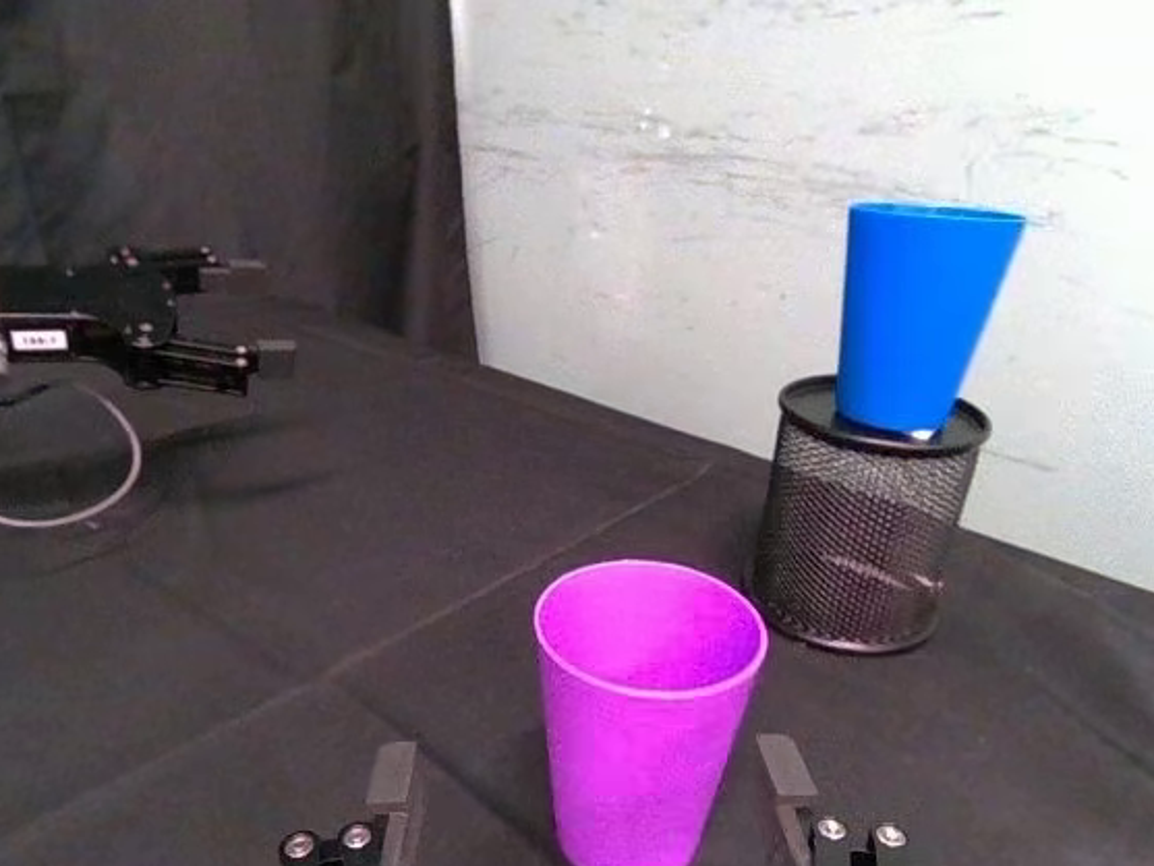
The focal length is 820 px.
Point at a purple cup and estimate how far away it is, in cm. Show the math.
Pixel: (649, 647)
Edge pixels: (569, 862), (674, 563)
Apparent size = √((674 - 569)² + (862 - 563)²) = 317 px
Physical size ≈ 9.5 cm
Depth = focal length · physical size / apparent size = 820 · 9.5 / 317 = 24.6 cm
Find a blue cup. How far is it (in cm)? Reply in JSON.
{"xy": [927, 268], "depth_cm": 29.0}
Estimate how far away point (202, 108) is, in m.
0.793
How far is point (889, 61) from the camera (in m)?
0.652
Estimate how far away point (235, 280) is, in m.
0.443
